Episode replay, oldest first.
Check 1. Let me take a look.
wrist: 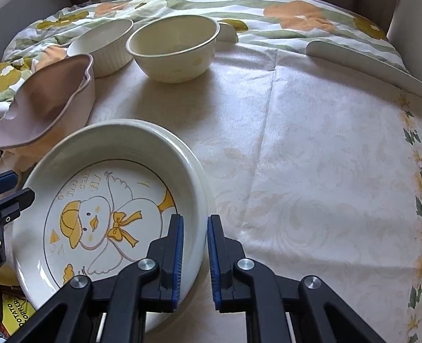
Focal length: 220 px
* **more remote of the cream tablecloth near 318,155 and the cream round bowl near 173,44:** cream round bowl
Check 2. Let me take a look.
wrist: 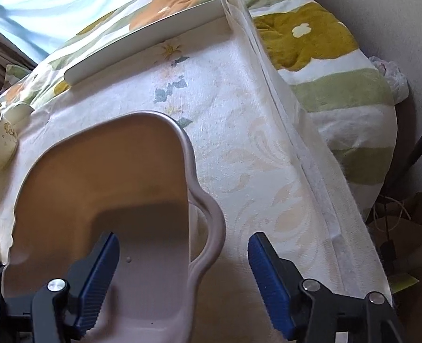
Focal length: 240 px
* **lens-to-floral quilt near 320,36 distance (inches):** 15
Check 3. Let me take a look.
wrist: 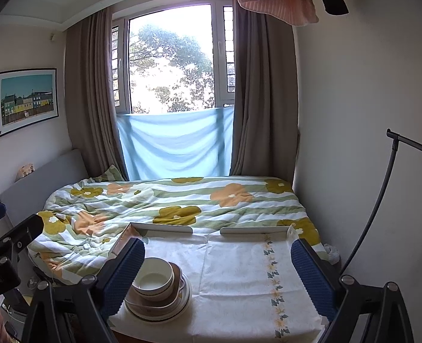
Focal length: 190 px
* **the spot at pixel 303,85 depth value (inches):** 45
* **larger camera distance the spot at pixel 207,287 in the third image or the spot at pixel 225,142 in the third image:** spot at pixel 225,142 in the third image
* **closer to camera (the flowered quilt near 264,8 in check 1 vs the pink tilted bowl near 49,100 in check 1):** pink tilted bowl
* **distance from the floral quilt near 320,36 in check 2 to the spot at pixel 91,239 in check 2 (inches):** 20
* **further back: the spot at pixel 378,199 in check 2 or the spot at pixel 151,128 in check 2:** spot at pixel 378,199 in check 2
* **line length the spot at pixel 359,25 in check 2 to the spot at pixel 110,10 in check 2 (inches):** 49
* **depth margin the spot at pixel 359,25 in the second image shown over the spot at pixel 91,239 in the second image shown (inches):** 13
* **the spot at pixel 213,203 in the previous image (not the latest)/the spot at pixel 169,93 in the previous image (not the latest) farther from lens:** spot at pixel 169,93 in the previous image (not the latest)
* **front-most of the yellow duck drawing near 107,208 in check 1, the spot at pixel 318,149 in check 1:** yellow duck drawing near 107,208 in check 1
